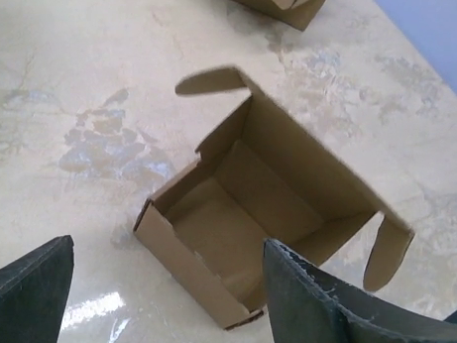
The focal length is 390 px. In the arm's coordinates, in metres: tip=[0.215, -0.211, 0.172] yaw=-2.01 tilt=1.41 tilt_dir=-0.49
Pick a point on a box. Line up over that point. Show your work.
Box: pixel (262, 180)
Where the gripper would land: (110, 332)
Error right in the image ≈ 0.111 m
Error up in the image ≈ 0.121 m
Image right, in the arm's axes = (cos(yaw), sin(yaw)) = (cos(-2.01), sin(-2.01)) = (-0.425, -0.905)
Image up, in the arm's axes = (-sin(yaw), cos(yaw)) = (0.905, -0.425)
Move = error right × image right + error up × image up = 0.111 × (-0.425, -0.905) + 0.121 × (0.905, -0.425) = (0.062, -0.152) m
Target = tip + move = (0.215, -0.211) + (0.062, -0.152) = (0.277, -0.363) m
Length of the move = √(0.062² + (-0.152)²) = 0.164 m
Lined up already (within 0.02 m)? 0.164 ≥ 0.02, so no
